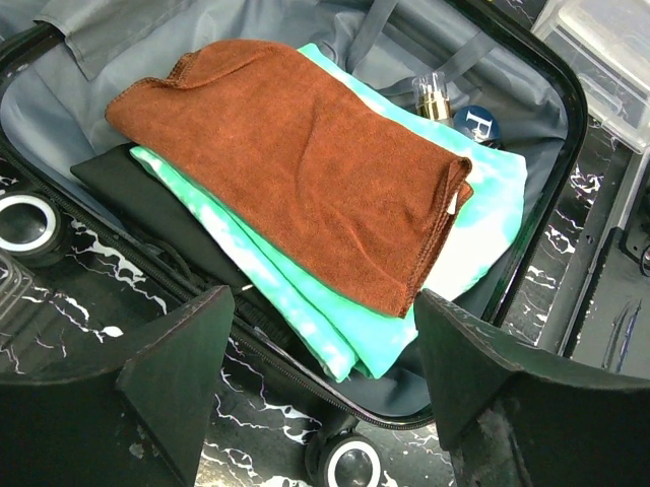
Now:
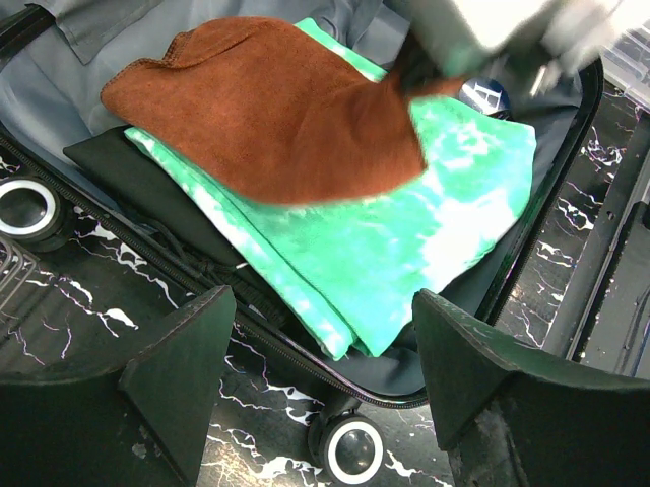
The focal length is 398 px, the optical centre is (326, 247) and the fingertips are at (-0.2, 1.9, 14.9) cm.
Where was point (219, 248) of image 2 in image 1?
[226, 270]
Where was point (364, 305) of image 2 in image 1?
[367, 329]
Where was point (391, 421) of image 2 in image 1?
[385, 439]
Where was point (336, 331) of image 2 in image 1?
[340, 353]
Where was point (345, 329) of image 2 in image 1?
[348, 351]
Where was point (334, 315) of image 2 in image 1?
[338, 337]
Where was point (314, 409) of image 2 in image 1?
[310, 427]
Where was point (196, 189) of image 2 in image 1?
[203, 210]
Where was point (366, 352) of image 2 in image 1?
[366, 373]
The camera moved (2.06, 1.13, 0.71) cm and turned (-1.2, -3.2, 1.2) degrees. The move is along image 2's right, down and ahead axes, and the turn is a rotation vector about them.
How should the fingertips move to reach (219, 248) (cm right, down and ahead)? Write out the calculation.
In image 1: (226, 270)
Lens distortion: small
Corrected for the turn = (226, 270) rotated by (1.2, 3.2, -1.2) degrees = (250, 263)
Shift in x = 250 - 219 = 31 px
Pixels from centre = 250 - 326 = -76 px
Depth = (focal length * move right - pixels from centre * move ahead) / shift = (398 * 2.06 - (-76) * 0.71) / 31 = (819.88 - (-53.96)) / 31 = 873.84 / 31 = 28.2 cm
Right of the camera = (x - centre x) * depth / focal length = (219 - 326) * 28.2 / 398 = -7.6 cm
Down from the camera = (y - centre y) * depth / focal length = (248 - 247) * 28.2 / 398 = 0.1 cm
From the fingertips = (right, down, depth) - fingertips = (-7.6, 0.1, 28.2) - (-0.2, 1.9, 14.9) = (-7.4, -1.8, 13.3) cm
Between the fingers? no
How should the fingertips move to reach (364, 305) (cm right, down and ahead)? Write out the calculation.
In image 1: (367, 329)
Lens distortion: small
Corrected for the turn = (367, 329) rotated by (1.2, 3.2, -1.2) degrees = (391, 320)
Shift in x = 391 - 364 = 27 px
Pixels from centre = 391 - 326 = 65 px
Depth = (focal length * move right - pixels from centre * move ahead) / shift = (398 * 2.06 - 65 * 0.71) / 27 = (819.88 - 46.15) / 27 = 773.73 / 27 = 28.7 cm
Right of the camera = (x - centre x) * depth / focal length = (364 - 326) * 28.7 / 398 = 2.7 cm
Down from the camera = (y - centre y) * depth / focal length = (305 - 247) * 28.7 / 398 = 4.2 cm
From the fingertips = (right, down, depth) - fingertips = (2.7, 4.2, 28.7) - (-0.2, 1.9, 14.9) = (2.9, 2.3, 13.8) cm
Between the fingers? no
